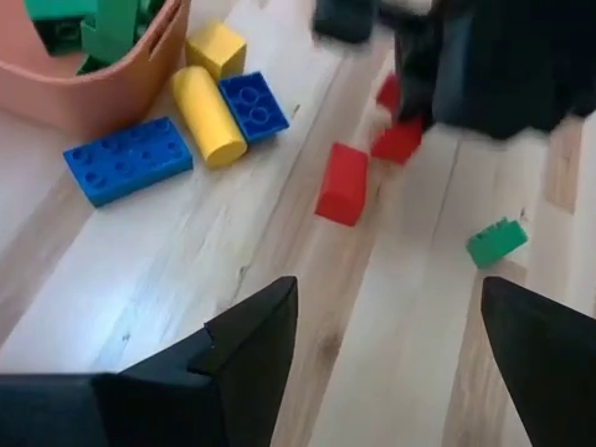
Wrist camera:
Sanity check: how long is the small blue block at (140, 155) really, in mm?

Probably 62 mm.

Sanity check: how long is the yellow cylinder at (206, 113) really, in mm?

Probably 67 mm.

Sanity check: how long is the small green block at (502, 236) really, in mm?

Probably 42 mm.

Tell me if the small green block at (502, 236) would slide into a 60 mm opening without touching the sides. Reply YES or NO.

YES

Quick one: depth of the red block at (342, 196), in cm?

Roughly 27.6 cm from the viewpoint.

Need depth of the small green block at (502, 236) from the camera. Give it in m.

Maybe 0.302 m.

